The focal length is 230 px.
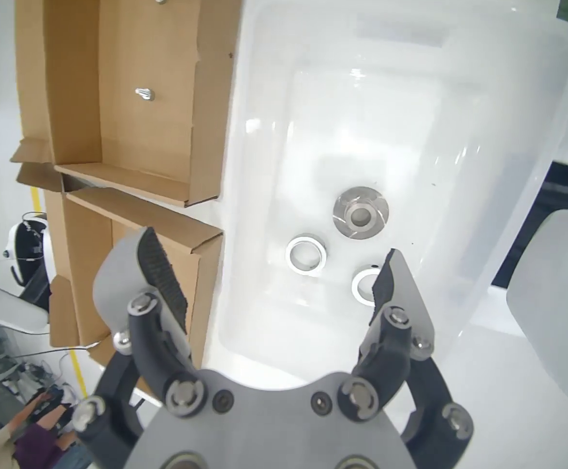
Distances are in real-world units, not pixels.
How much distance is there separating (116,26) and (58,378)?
364.2cm

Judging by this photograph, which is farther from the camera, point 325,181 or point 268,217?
point 268,217

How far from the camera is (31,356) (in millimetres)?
2299

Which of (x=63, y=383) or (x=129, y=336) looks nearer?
(x=129, y=336)

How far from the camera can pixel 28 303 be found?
1040mm

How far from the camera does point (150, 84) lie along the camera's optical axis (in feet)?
0.895

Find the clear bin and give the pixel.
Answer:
[516,142]

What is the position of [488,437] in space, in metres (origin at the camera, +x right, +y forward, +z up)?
(0.371, 0.376, -0.364)

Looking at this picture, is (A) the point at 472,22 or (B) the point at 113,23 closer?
(A) the point at 472,22

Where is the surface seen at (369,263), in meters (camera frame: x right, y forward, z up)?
(0.096, 0.265, -0.033)

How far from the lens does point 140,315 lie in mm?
68

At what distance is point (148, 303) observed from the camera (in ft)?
0.236

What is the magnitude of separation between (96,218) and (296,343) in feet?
1.177

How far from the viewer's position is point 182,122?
0.907 feet

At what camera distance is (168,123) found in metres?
0.282

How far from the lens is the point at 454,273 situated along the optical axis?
246 mm

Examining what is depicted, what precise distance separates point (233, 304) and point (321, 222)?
0.595ft

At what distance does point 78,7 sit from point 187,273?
364 mm
